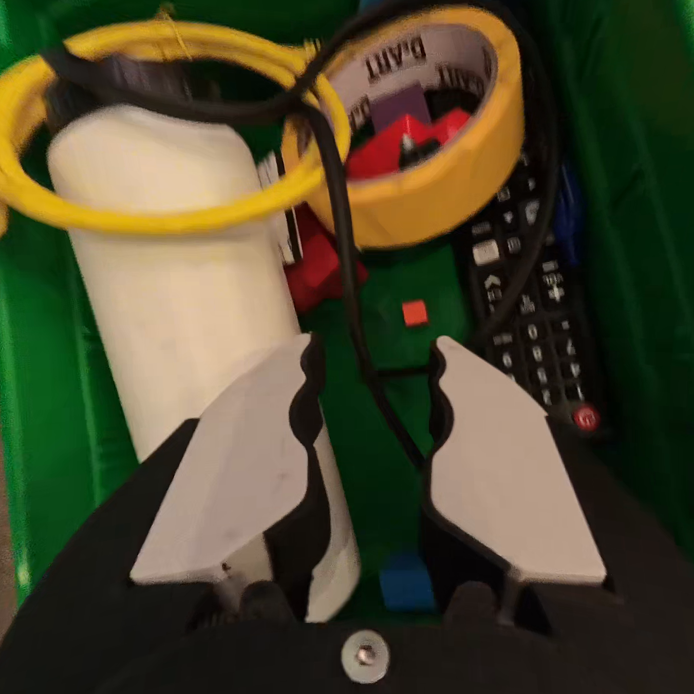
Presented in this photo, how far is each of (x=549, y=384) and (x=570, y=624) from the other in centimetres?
11.9

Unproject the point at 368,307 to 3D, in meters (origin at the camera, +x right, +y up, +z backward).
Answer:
(0.013, 0.018, -0.209)

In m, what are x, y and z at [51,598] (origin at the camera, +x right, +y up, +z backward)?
(-0.041, -0.036, -0.060)

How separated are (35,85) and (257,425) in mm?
152

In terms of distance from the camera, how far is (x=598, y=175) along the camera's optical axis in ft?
0.448

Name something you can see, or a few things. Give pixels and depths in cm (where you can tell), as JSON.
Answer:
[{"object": "yellow tape roll", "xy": [446, 131]}, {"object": "small blue block", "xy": [406, 582], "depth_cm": 16.3}, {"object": "coiled yellow cable", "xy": [142, 206]}, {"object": "green bin", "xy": [675, 248], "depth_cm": 10.4}, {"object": "black remote", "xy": [526, 318], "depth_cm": 16.4}, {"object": "white cylinder", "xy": [168, 281], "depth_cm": 14.0}]

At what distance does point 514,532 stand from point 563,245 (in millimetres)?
125

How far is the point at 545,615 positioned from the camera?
5.3cm

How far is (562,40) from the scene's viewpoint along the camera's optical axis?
14.5 centimetres

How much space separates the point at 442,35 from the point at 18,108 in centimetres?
15.5

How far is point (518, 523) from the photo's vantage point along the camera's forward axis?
6.6cm

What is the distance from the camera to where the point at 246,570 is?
64 millimetres

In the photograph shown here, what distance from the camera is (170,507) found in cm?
7.3

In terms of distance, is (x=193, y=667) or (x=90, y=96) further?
(x=90, y=96)

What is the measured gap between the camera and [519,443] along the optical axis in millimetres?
83

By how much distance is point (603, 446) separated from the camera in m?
0.161
